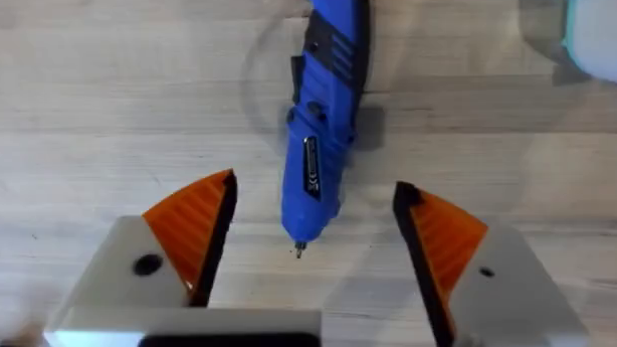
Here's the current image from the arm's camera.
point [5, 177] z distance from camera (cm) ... 36.2
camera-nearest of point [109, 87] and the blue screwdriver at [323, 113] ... blue screwdriver at [323, 113]
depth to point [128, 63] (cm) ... 30.7
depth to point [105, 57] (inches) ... 12.1
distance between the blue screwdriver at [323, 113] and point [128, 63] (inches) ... 6.8
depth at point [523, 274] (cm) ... 10.3
